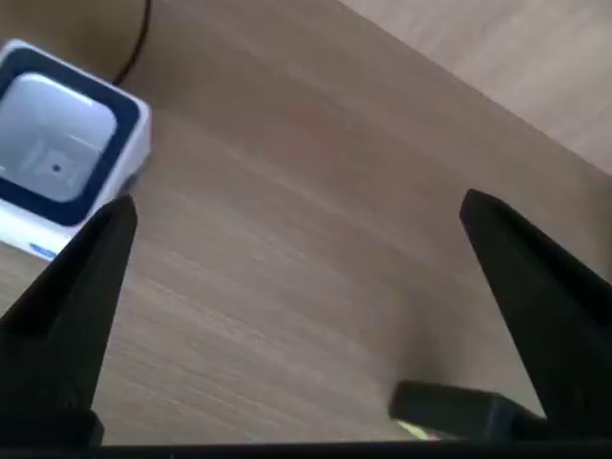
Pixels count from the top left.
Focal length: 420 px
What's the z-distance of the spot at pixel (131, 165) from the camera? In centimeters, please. Maybe 24.8 centimeters.
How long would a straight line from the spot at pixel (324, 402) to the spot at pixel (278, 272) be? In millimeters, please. The distance is about 106 millimeters.
